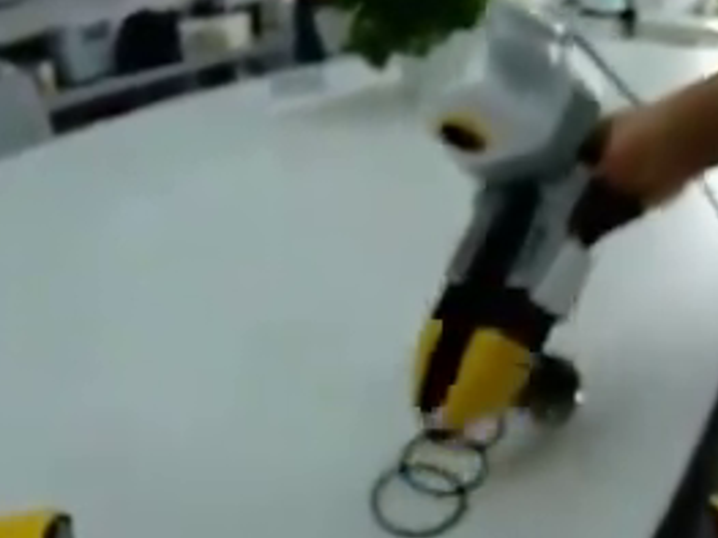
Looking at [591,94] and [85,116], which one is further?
[85,116]

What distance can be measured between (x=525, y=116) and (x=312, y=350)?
8.19 inches

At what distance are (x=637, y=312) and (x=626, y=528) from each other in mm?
192

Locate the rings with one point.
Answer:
[421, 476]

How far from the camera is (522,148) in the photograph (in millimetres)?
256

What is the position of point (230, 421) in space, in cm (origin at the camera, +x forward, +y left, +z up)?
(32.3, 7.4, -8.8)

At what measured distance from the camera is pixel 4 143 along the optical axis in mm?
1135

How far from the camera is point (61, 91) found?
200.9cm

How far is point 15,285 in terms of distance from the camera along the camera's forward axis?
0.495 meters

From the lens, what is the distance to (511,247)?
298 mm

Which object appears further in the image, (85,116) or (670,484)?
(85,116)

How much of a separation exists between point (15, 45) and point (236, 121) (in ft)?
6.432

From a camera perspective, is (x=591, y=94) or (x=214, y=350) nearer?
(x=591, y=94)

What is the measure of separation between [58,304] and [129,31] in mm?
2057

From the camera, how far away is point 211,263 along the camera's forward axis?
502 millimetres

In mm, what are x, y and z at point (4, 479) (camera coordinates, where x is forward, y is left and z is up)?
(279, 208, -124)

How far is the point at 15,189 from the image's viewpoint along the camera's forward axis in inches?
30.68

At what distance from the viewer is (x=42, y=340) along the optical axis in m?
0.411
